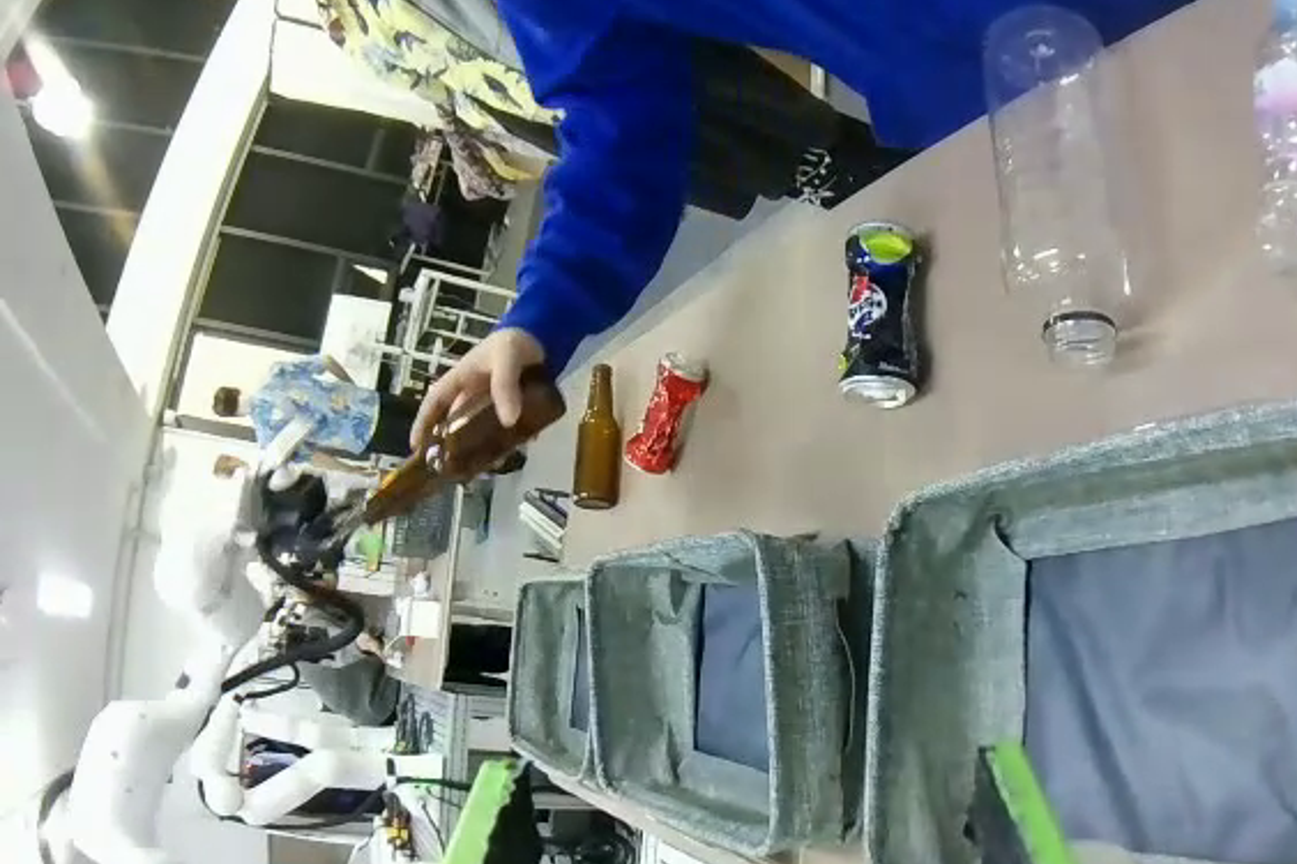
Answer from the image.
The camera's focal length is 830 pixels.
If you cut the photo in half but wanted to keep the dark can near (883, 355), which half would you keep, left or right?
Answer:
Right
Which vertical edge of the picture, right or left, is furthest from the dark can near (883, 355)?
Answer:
Left
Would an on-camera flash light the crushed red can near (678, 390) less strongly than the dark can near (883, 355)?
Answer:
Yes
